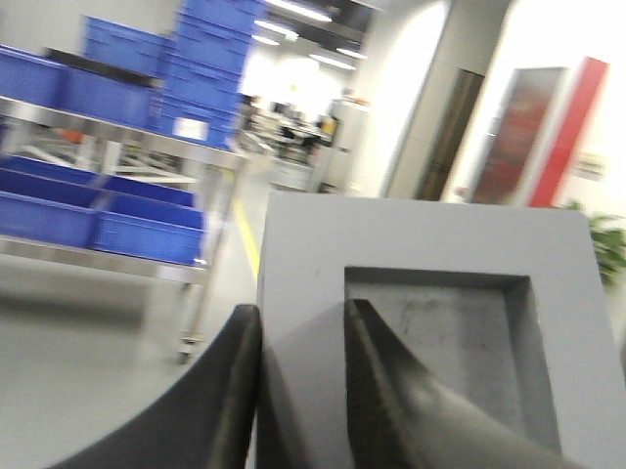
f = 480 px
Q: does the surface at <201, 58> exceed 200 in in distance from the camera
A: no
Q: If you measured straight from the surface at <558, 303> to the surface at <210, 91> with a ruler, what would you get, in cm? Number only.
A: 194.8
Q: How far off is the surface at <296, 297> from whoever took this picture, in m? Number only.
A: 0.114
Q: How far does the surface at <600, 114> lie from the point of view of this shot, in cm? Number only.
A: 296.7
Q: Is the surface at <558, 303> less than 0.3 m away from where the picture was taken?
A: yes
